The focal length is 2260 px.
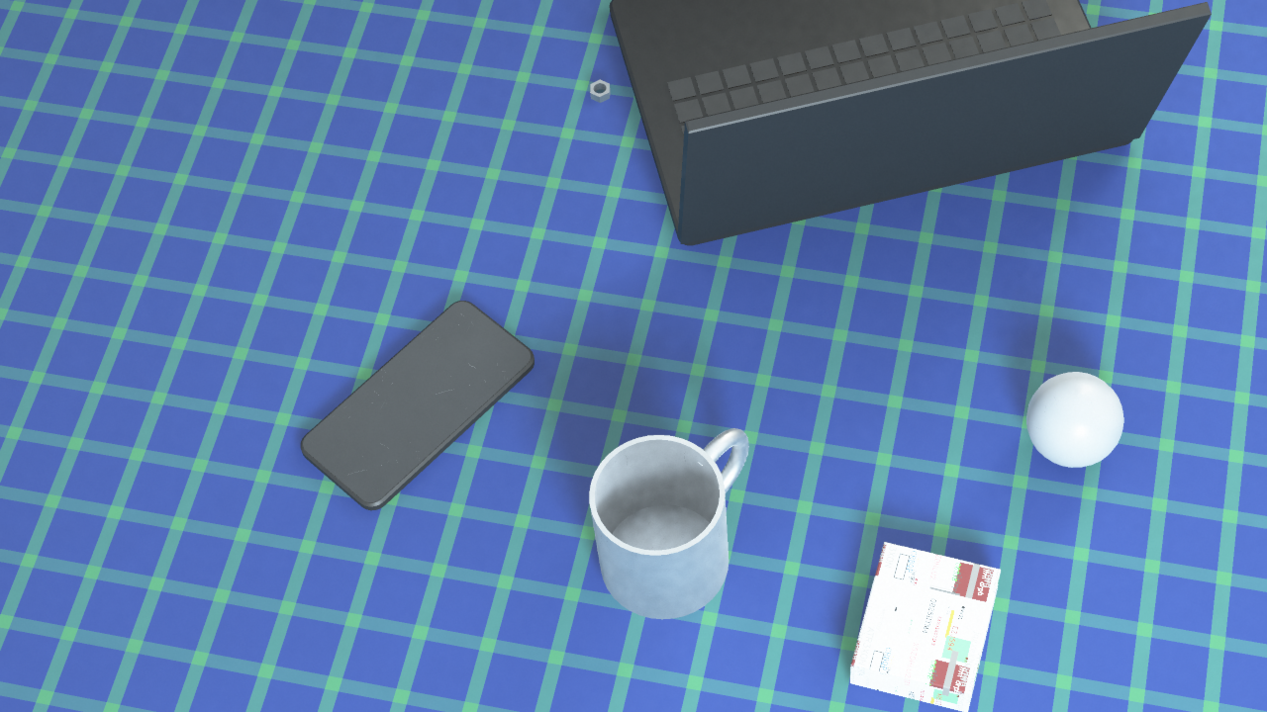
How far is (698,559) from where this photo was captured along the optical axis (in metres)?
1.27

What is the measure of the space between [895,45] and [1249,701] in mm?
500

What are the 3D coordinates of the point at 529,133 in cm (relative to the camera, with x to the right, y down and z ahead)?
(-7.0, -14.9, 151.2)

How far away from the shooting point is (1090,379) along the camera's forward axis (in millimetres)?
1328

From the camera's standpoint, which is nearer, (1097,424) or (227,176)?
(1097,424)

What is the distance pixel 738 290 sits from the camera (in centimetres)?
143.7

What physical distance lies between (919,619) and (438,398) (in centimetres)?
33.1

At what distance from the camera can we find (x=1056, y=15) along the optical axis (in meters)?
1.52

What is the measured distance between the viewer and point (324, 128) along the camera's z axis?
152.5 cm

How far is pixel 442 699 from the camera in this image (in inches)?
51.31

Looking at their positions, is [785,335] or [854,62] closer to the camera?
[785,335]

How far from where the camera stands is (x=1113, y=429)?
1320 mm

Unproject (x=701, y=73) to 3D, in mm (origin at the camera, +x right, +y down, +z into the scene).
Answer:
(45, -189, 1514)

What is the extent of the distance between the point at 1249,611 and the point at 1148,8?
1.474 feet

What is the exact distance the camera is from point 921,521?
1344 millimetres

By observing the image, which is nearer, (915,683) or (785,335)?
(915,683)

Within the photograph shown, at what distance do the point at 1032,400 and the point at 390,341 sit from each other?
403mm
